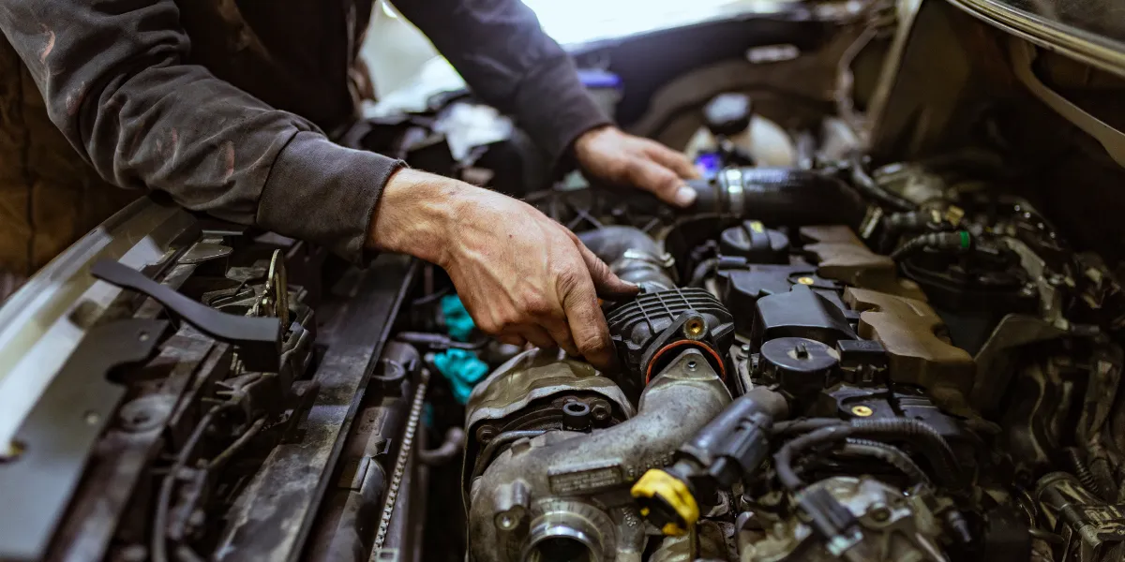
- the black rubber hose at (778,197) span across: 5.7 cm
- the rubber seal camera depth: 66.5 cm
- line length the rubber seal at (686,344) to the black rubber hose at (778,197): 29.8 cm
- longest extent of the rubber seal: 5.5 cm
